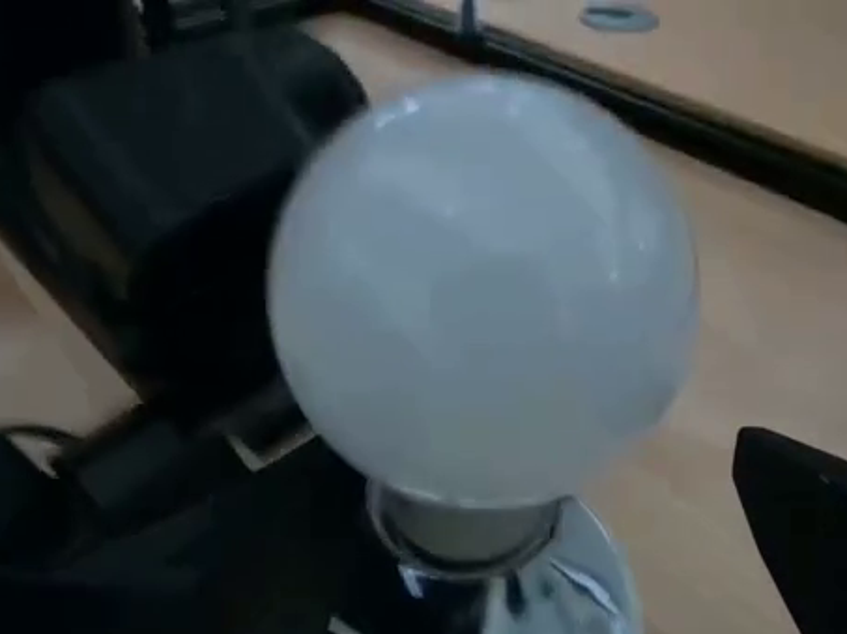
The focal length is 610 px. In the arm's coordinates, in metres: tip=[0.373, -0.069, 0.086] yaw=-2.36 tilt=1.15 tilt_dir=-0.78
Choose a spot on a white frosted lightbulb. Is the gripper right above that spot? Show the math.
White frosted lightbulb: at (481, 298)
Spot straight below the gripper: (554, 443)
Error right in the picture ≈ -0.011 m
Error up in the picture ≈ -0.011 m (as if seen from straight overhead; perspective puts the point's pixel above the landing spot)
Picture right, in the arm's axes = (cos(yaw), sin(yaw)) = (cos(-2.36), sin(-2.36)) = (-0.710, -0.704)
Picture up, in the arm's axes = (-sin(yaw), cos(yaw)) = (0.704, -0.710)
Move = error right × picture right + error up × picture up = -0.011 × (-0.710, -0.704) + (-0.011) × (0.704, -0.710) = (0.000, 0.016) m
New position = tip + move = (0.373, -0.069) + (0.000, 0.016) = (0.373, -0.053) m
Distance to move = √(0.000² + 0.016²) = 0.016 m
Lined up (within 0.02 m)? 0.016 < 0.02, so yes
